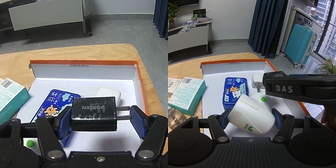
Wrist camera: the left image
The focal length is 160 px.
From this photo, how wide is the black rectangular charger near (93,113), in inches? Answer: 1.5 inches
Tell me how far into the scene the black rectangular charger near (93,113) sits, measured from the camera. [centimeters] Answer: 12.1 centimeters
